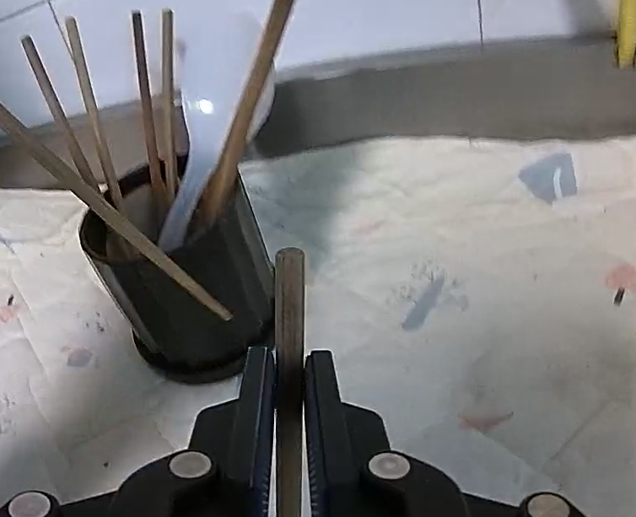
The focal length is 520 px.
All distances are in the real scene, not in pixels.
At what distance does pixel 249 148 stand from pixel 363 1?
14.7cm

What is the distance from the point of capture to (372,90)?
367 mm

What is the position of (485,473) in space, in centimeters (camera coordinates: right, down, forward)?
(8.9, 11.4, 24.7)

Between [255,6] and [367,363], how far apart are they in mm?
263

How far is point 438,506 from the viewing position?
0.071 metres

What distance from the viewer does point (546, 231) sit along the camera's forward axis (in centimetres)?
35.1

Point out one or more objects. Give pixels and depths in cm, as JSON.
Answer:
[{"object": "white plastic spoon", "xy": [211, 132], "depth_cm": 29.3}, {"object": "black holder", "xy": [180, 329], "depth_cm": 29.1}, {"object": "quilted cream cloth", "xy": [578, 284], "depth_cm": 31.5}]

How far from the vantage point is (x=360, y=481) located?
0.261ft

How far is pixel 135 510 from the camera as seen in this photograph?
0.068 meters

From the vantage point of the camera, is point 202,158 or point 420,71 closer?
point 202,158

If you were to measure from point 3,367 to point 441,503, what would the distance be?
0.400 meters

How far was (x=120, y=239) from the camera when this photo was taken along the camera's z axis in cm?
30.7

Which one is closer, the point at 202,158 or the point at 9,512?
the point at 9,512

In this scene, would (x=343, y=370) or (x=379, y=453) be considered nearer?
(x=379, y=453)

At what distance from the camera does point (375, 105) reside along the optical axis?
0.375 metres

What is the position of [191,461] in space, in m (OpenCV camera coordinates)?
(-0.021, 0.034, 0.080)

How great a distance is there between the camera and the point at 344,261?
1.242 ft

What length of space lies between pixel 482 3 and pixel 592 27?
0.314 ft
